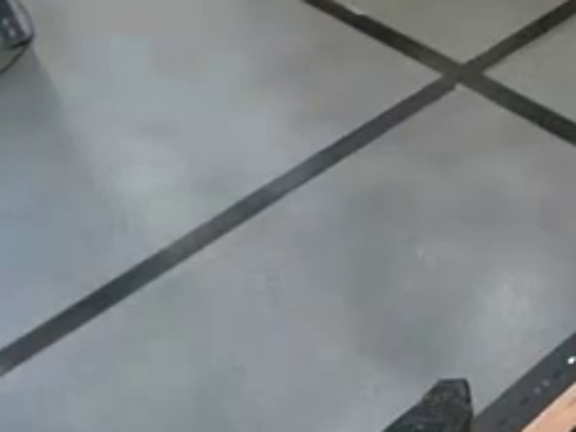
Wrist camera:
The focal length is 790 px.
Could you figure out which of the spot at pixel (381, 279) and the spot at pixel (176, 111) is farther away?

The spot at pixel (176, 111).

Estimate the camera's range to the spot at pixel (203, 262).

188 cm.

I need to know which is nearer the camera, the spot at pixel (259, 130) or the spot at pixel (364, 216).

The spot at pixel (364, 216).

Roughly how far is the spot at pixel (259, 130) from the spot at pixel (381, 279) in the actual scene?

69 cm.

How far are the spot at pixel (364, 216) and the spot at pixel (176, 111) from each other?

76 cm.

What distance separates the spot at pixel (303, 281) from the camera?

174 cm.

the depth at the spot at pixel (108, 416)?

162 cm.

What's the straight distance from the spot at pixel (108, 416) over to the spot at pixel (203, 262)?

41 cm.

